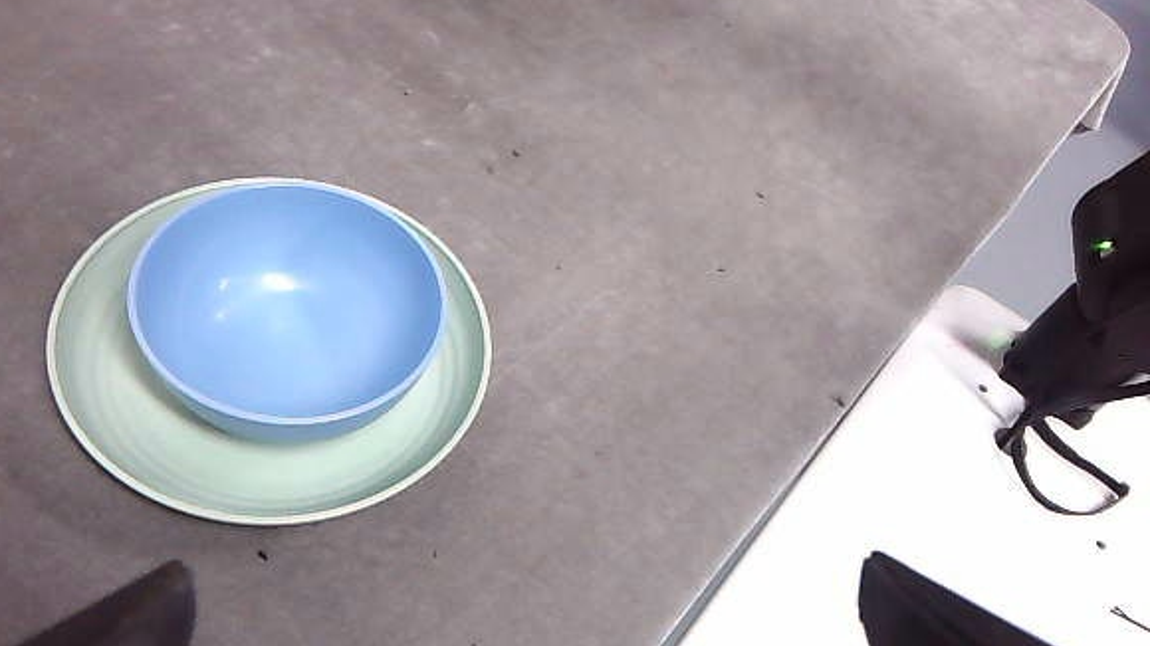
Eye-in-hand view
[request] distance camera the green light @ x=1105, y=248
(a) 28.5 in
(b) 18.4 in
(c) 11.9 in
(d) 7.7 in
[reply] b
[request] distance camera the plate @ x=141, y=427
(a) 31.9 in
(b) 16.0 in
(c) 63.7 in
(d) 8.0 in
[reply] b
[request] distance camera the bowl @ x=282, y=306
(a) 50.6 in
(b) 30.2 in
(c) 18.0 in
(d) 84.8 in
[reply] c
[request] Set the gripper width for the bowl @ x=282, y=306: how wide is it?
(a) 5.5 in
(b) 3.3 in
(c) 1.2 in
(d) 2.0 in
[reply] a
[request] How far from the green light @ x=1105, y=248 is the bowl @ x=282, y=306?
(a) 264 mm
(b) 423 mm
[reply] b
